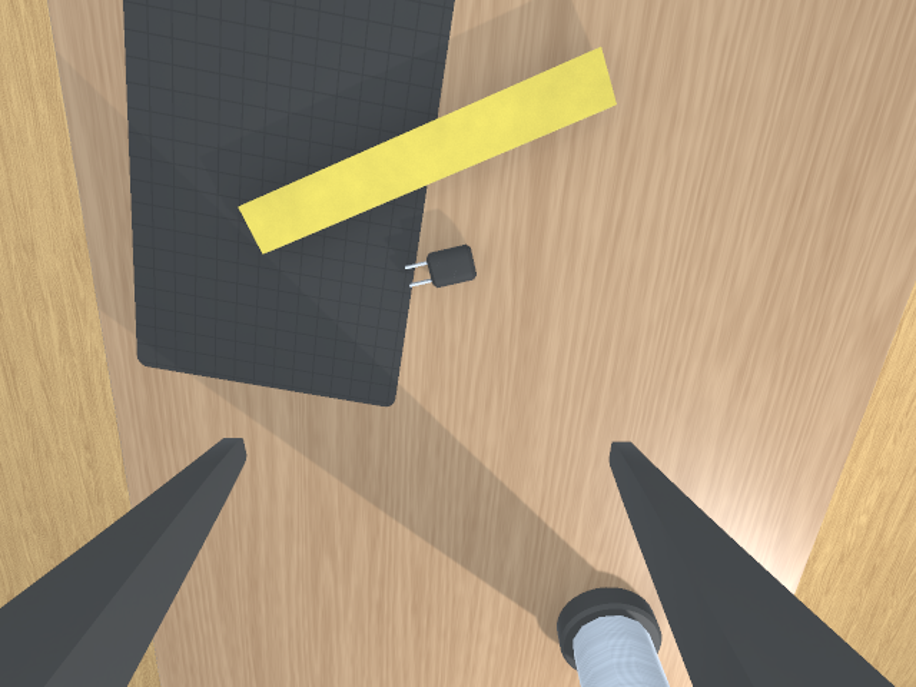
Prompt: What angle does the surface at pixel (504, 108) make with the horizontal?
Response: Approx. 0°.

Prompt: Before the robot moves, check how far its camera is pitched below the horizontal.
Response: Approx. 71°.

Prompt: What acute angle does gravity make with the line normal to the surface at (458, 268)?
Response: Approx. 1°.

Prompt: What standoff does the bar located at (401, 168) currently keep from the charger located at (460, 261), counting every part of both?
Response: Approx. 4.2 cm.

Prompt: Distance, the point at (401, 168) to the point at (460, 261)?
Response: Approx. 7.0 cm.

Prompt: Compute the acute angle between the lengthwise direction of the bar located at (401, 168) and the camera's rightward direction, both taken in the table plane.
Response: Approx. 22°.

